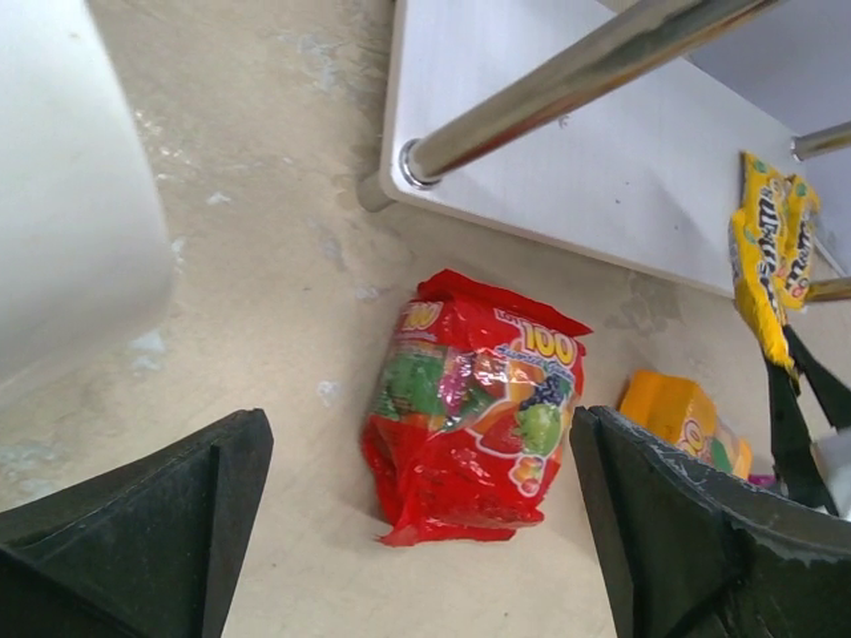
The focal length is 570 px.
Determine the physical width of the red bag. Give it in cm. 12.7 cm.
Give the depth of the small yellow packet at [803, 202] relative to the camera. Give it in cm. 55.0 cm.
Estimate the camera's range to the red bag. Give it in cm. 33.5 cm.
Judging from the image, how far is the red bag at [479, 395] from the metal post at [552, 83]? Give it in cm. 17.5 cm.
